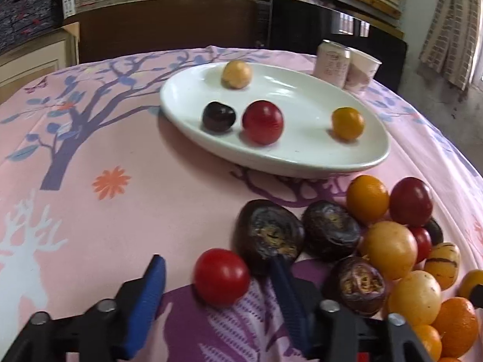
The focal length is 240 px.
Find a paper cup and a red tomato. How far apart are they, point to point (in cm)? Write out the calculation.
Paper cup: pixel (363, 66), depth ~ 33.0 cm
Red tomato: pixel (221, 277), depth ~ 11.1 cm
Offset in the image plane ~ 39.7 cm
Depth offset = 33.0 - 11.1 = 21.9 cm
Straight-line distance = sqrt(offset in the image plane**2 + depth offset**2) = sqrt(39.7**2 + 21.9**2) = 45.3 cm
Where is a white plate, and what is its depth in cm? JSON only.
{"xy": [307, 152], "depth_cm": 21.2}
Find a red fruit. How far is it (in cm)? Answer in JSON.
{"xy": [410, 195], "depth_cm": 13.4}
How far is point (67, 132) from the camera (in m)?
0.229
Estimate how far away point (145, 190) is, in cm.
17.5
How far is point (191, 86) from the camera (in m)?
0.266
